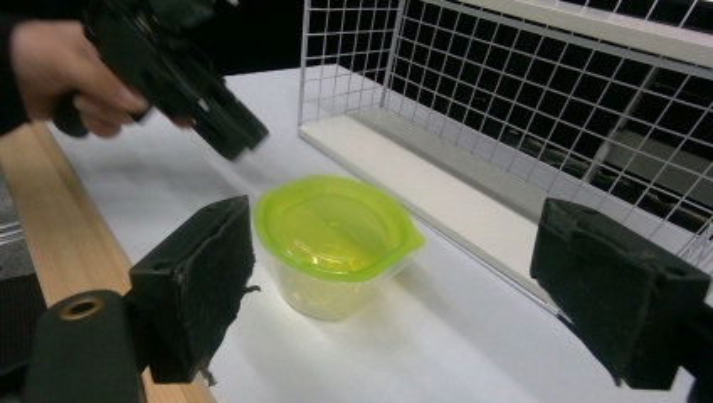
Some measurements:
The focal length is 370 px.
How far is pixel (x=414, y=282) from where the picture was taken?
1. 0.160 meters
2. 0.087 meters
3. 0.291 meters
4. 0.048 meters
3. 0.291 meters
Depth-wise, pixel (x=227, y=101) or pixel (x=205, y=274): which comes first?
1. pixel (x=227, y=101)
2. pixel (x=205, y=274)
2. pixel (x=205, y=274)
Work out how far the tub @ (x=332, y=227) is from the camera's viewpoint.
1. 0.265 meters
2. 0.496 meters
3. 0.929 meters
1. 0.265 meters
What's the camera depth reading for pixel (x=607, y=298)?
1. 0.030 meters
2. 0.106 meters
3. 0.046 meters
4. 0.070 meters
4. 0.070 meters
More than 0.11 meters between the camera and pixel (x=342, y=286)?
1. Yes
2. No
1. Yes
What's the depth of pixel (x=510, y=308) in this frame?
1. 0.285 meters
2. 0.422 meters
1. 0.285 meters
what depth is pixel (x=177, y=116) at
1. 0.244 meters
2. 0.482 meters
1. 0.244 meters
